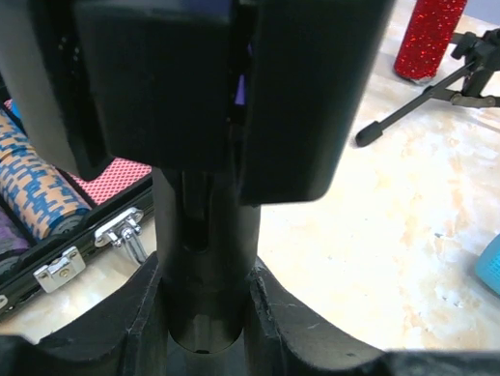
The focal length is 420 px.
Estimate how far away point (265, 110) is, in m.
0.060
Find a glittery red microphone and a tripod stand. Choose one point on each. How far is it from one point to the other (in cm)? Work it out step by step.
Glittery red microphone: at (431, 19), depth ~ 35.6 cm
Tripod stand: at (494, 53), depth ~ 31.8 cm
Difference in the image plane ~ 5.1 cm
Depth difference = 35.6 - 31.8 = 3.8 cm
Distance = sqrt(difference in the image plane**2 + depth difference**2) = sqrt(5.1**2 + 3.8**2) = 6.4 cm
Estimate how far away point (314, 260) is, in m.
0.285
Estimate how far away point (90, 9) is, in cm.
5.3
